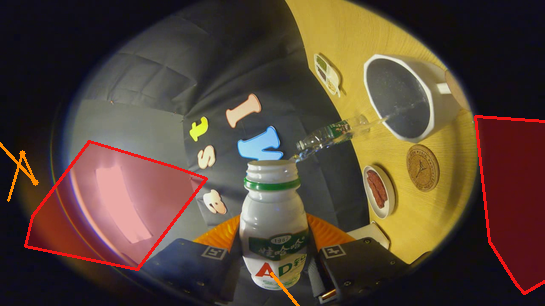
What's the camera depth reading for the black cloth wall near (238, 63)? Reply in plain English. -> In camera coordinates, the black cloth wall near (238, 63) has a depth of 71.9 cm.
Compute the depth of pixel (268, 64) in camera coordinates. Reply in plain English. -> From the lens, pixel (268, 64) is about 77.8 cm away.
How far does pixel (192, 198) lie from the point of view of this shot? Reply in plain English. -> The distance from the camera to pixel (192, 198) is 112.3 cm.
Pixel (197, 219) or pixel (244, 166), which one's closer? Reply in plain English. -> Between pixel (244, 166) and pixel (197, 219), the one more in the foreground is pixel (244, 166).
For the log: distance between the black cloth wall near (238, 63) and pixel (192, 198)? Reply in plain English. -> Pixel (192, 198) lies at a distance from the black cloth wall near (238, 63) of about 136.9 cm.
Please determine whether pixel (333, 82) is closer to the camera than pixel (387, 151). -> nope
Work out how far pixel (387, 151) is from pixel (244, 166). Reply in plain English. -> The distance separating pixel (387, 151) and pixel (244, 166) is roughly 77.1 cm.
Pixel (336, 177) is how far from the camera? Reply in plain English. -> The distance from the camera to pixel (336, 177) is 63.3 cm.
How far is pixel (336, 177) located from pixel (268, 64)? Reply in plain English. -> From pixel (336, 177) to pixel (268, 64) it is 95.1 cm.
